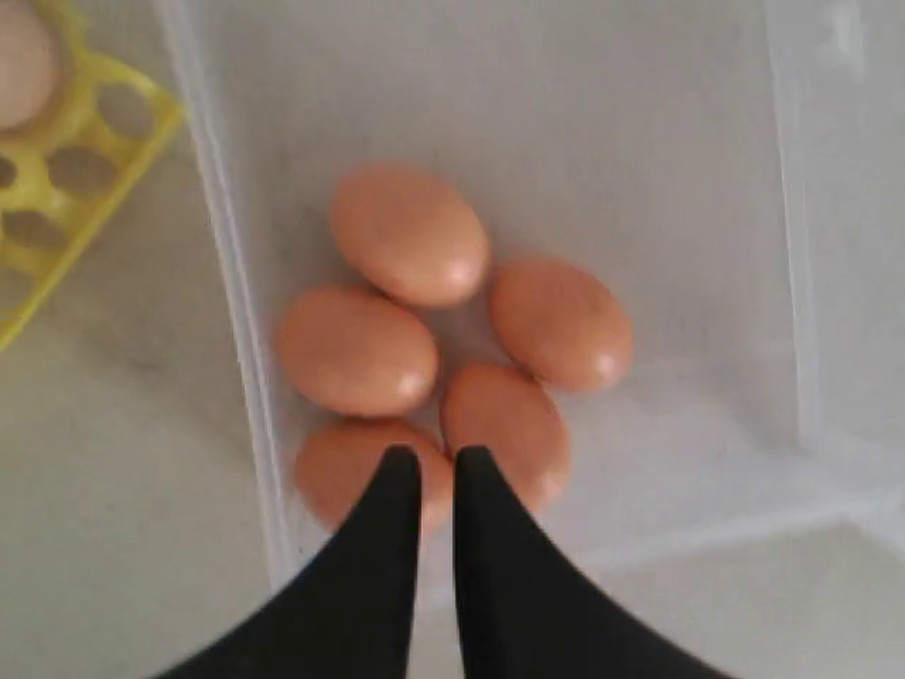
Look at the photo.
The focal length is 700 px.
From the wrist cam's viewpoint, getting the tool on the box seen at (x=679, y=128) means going up.
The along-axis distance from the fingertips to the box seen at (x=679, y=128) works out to 20 cm.
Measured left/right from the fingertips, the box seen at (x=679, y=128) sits 10 cm right.
